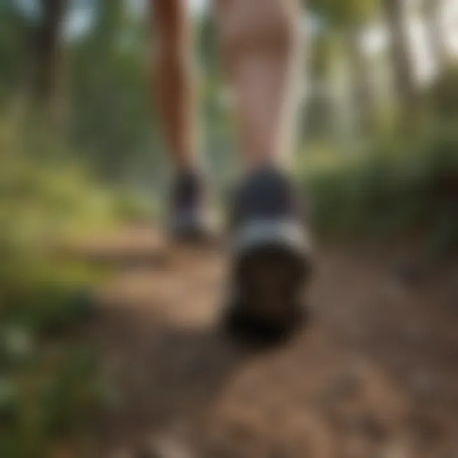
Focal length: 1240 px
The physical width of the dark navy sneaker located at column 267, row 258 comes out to 0.10 metres.
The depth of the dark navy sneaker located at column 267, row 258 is 1.60 metres.
